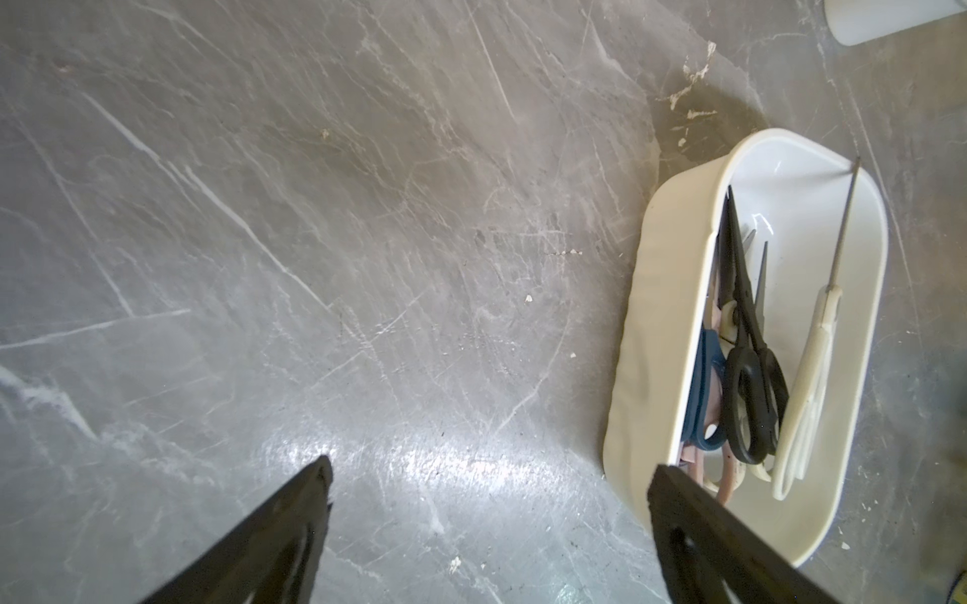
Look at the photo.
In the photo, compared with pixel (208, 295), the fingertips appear lower.
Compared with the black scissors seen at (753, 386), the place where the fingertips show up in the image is lower.
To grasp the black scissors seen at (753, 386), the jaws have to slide right.
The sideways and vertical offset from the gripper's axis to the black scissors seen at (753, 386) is 7.2 in to the right and 2.8 in down.
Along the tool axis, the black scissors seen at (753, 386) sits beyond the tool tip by 4.6 in.
